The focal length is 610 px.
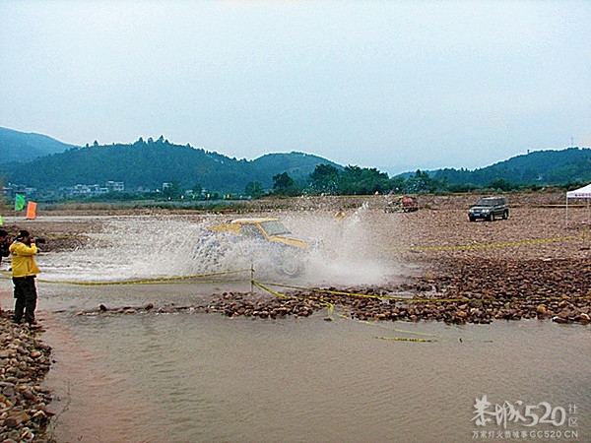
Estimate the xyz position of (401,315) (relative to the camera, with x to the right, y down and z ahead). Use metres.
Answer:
(2.05, 1.82, 11.86)

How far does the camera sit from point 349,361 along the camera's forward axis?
30.7 ft

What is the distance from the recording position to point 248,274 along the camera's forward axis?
16812mm

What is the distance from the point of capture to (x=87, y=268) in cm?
2050

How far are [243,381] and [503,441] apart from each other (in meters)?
3.57

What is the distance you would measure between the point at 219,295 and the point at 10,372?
655cm

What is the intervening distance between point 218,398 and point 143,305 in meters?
6.12

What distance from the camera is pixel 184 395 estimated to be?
7.99 m

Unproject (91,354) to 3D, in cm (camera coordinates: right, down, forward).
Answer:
(-325, 212, 972)

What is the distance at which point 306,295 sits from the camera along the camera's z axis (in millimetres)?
13789

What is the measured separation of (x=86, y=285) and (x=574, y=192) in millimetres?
22987

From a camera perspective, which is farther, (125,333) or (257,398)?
(125,333)

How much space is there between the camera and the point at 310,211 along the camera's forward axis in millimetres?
42000

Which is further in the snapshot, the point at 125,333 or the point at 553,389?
the point at 125,333

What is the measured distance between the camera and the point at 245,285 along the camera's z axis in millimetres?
15555

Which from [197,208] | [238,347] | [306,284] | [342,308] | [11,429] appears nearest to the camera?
[11,429]

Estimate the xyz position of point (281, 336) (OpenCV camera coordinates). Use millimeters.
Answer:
(-251, 2017, 10758)

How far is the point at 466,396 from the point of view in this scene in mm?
7895

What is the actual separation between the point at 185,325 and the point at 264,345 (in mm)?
2120

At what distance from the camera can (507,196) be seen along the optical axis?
6128 centimetres

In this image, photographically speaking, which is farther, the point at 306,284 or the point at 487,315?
the point at 306,284

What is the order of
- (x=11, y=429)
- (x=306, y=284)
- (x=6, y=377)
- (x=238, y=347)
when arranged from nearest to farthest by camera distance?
1. (x=11, y=429)
2. (x=6, y=377)
3. (x=238, y=347)
4. (x=306, y=284)

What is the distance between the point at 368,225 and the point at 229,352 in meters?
27.9
